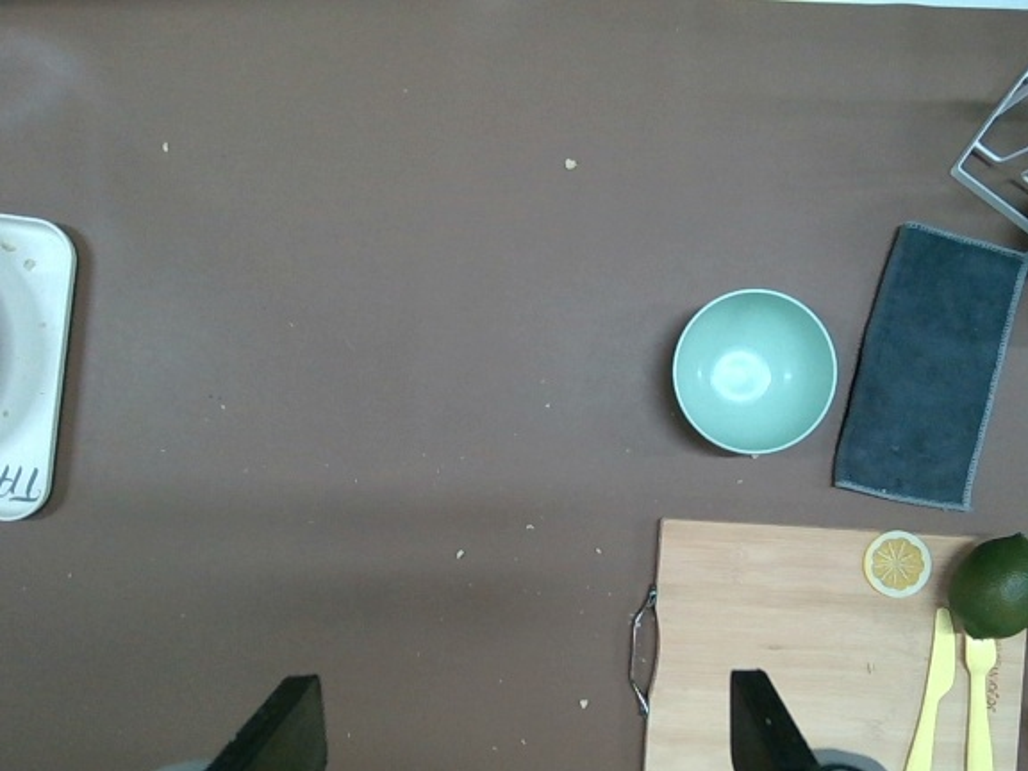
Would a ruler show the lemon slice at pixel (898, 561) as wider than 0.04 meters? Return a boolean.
True
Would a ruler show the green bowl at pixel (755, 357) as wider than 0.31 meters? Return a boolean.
False
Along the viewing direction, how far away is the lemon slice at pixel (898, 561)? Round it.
About 0.60 meters.
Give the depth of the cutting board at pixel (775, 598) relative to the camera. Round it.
About 0.60 meters.
